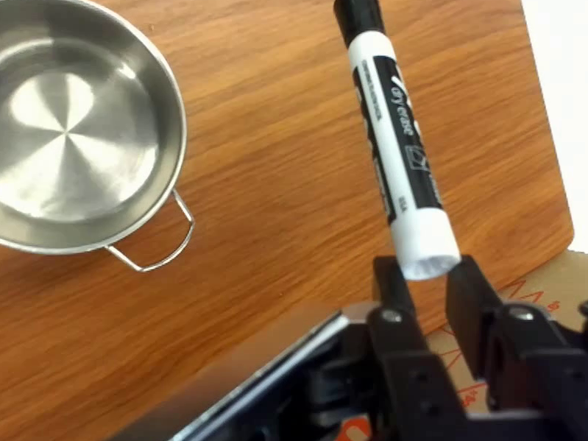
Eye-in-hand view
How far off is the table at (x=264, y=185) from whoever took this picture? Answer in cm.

30.9

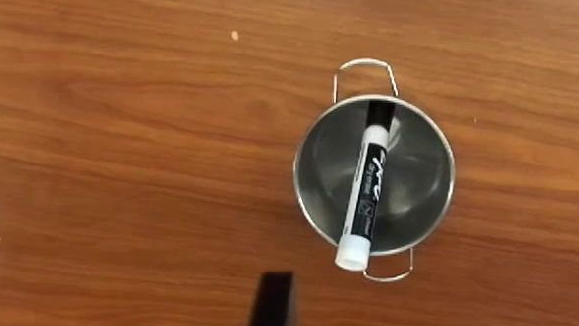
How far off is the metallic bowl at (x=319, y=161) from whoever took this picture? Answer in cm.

45.4

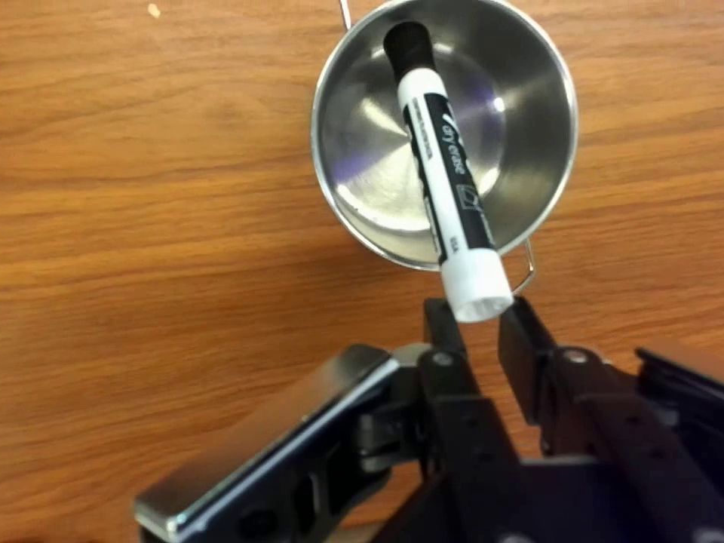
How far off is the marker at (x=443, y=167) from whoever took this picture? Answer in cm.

16.8

